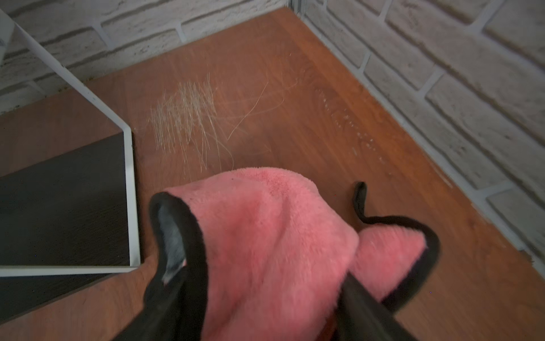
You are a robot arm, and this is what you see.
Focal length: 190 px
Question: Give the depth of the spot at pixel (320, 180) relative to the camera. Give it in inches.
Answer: 10.6

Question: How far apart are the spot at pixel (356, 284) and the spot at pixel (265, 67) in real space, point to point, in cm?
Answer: 38.4

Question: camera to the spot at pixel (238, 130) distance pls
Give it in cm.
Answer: 31.7

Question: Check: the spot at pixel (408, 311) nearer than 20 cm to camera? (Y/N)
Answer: Y

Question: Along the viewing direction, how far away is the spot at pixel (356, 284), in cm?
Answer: 7.5

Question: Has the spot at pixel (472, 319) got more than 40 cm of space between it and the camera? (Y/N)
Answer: N

